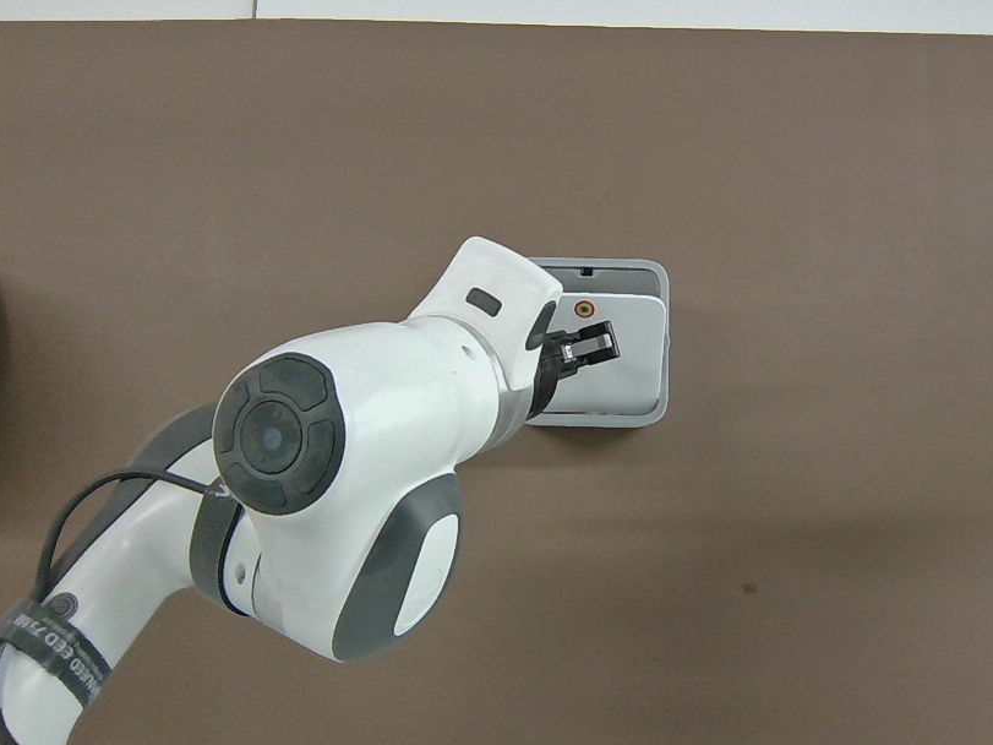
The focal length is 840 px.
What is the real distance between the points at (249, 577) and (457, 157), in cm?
57.4
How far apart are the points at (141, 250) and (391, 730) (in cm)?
56.0
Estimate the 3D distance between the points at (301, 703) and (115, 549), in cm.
46.5
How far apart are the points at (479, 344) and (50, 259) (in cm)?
66.0
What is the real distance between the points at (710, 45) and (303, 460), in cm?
72.1
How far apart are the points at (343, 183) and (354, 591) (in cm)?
59.1
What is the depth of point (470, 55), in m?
0.927
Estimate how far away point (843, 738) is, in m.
0.829
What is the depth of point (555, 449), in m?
0.865
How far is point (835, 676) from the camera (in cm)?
84.4
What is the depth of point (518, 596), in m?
0.848
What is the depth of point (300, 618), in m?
0.428
